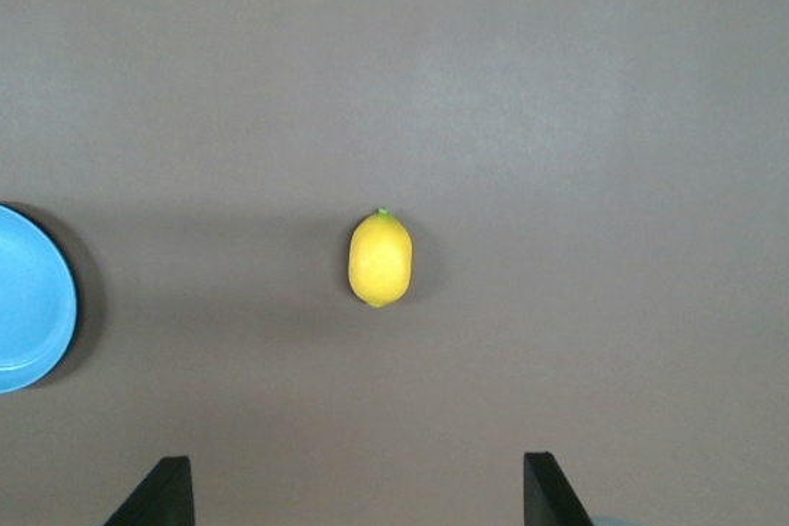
### pointing at the yellow fruit seen at (382,245): required horizontal and vertical move
A rough figure will do.
0 centimetres to the right, 3 centimetres up

### If the gripper moves 20 centimetres in the direction it points, is it still short of the yellow fruit seen at (382,245), or not? Reply YES or NO.
YES

